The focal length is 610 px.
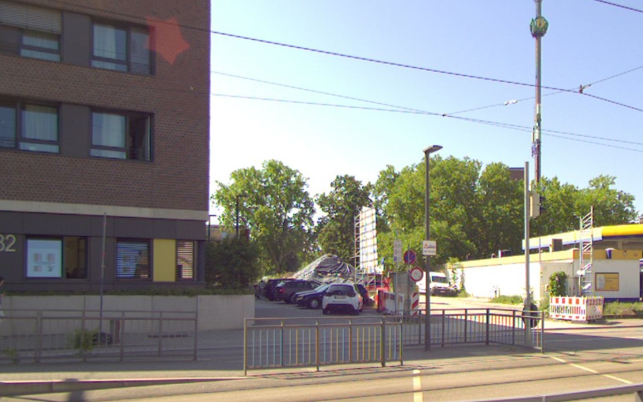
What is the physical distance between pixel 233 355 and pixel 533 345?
23.6 feet

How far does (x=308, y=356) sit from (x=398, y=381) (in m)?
3.01

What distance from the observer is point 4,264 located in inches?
775

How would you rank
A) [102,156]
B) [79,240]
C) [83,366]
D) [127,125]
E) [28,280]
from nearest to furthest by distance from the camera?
[83,366], [28,280], [102,156], [79,240], [127,125]

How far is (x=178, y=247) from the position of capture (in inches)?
862

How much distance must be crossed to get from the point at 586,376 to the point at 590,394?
171 centimetres

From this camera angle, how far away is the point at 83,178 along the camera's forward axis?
20.8 metres

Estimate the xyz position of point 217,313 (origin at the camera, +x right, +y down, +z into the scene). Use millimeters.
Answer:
(-3584, 3758, 21120)

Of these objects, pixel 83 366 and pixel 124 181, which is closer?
pixel 83 366

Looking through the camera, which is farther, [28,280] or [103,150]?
[103,150]

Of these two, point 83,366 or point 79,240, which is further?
point 79,240

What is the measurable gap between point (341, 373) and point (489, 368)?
2820 mm

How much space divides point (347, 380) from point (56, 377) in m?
4.39

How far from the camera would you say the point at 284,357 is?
39.9ft

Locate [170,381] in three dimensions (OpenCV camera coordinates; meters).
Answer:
(-2.39, 2.74, 9.58)

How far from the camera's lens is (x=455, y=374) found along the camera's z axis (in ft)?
32.8

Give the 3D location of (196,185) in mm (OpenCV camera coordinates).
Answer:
(-4392, -489, 22289)

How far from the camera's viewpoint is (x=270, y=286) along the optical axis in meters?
43.0

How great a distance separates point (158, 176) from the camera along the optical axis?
21777mm

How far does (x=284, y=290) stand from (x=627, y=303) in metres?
20.4

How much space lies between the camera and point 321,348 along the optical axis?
13.9m

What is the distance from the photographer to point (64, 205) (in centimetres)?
2047

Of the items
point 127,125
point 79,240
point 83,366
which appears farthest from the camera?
point 127,125
